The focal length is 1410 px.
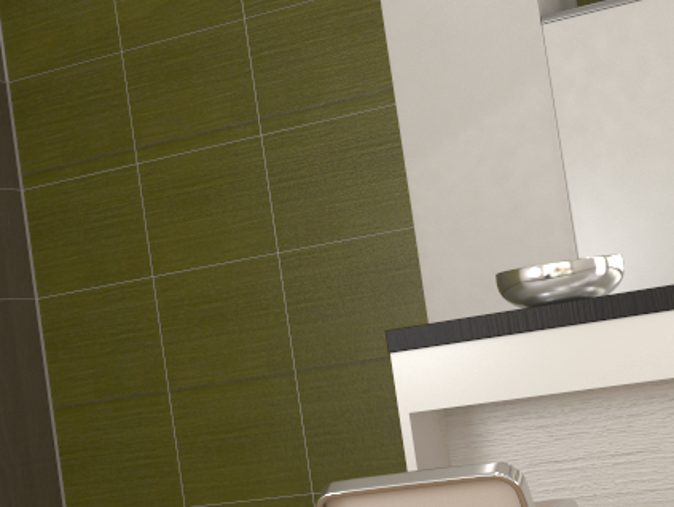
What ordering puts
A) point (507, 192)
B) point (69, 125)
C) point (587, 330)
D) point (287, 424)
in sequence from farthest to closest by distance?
point (69, 125)
point (287, 424)
point (507, 192)
point (587, 330)

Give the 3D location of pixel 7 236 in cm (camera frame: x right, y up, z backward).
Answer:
(-121, 6, -528)

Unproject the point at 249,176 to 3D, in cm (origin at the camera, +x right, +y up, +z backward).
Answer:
(-30, 27, -497)

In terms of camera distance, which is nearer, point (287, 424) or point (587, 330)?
point (587, 330)

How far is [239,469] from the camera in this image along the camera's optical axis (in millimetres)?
4974

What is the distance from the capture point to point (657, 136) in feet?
14.2

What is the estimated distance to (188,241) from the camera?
16.7ft

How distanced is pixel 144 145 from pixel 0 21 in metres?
0.81

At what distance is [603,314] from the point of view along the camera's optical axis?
302 cm

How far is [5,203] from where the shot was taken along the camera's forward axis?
5.31 meters

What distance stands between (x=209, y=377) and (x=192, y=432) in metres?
0.22

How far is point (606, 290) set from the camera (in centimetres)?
333

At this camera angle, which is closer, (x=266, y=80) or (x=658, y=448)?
(x=658, y=448)

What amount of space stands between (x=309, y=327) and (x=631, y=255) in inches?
45.3

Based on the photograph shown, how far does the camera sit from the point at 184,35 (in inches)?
201

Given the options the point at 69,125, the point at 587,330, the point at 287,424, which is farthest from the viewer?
the point at 69,125

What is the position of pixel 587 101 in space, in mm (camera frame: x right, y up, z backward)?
(788, 479, -4436)

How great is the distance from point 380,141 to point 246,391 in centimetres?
100

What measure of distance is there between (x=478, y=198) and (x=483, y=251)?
0.17 meters

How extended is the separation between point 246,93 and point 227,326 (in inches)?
32.2

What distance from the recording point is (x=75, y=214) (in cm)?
530

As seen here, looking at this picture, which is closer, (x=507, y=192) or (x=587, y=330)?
(x=587, y=330)

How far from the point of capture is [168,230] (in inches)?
201
